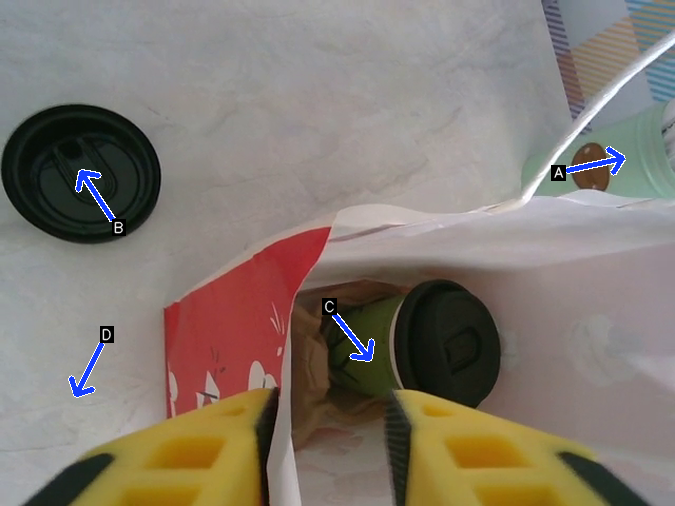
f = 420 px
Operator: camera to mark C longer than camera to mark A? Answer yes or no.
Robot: no
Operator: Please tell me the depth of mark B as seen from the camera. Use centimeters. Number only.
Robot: 27.9
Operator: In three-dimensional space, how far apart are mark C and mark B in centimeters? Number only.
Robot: 23.1
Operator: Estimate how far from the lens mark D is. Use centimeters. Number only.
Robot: 27.3
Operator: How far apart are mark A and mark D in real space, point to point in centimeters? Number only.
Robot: 53.7
